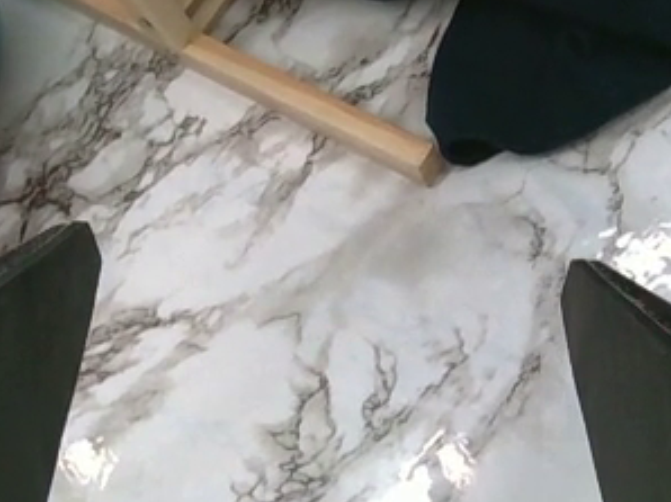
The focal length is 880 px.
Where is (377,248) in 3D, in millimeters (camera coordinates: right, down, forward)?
(17, -2, 361)

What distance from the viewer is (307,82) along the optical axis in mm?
394

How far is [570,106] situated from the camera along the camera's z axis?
342mm

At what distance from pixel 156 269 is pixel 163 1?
114 mm

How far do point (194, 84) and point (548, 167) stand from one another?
0.549 ft

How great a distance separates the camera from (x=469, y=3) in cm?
36.1

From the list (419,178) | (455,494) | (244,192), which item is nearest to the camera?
(455,494)

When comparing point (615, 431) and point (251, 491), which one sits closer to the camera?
point (615, 431)

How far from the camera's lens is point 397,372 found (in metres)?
0.344

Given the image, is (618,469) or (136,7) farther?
(136,7)

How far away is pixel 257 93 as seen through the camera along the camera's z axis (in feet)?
1.239

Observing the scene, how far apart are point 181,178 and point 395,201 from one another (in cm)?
9.9

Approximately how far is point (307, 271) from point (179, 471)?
9.3 centimetres

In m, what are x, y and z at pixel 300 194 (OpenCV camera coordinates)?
(-0.015, -0.025, 0.377)

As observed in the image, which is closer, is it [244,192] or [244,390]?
[244,390]

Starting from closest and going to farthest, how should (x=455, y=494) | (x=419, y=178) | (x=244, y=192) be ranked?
(x=455, y=494), (x=419, y=178), (x=244, y=192)

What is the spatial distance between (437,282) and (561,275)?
48mm

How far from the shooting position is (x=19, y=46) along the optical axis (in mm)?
442

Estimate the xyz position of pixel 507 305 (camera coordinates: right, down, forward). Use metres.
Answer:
(0.066, 0.020, 0.341)

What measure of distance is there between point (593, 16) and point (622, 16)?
1.1 centimetres

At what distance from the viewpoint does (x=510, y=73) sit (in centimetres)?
34.9

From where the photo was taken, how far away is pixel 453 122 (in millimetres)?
349

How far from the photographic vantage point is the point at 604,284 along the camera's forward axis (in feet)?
0.417
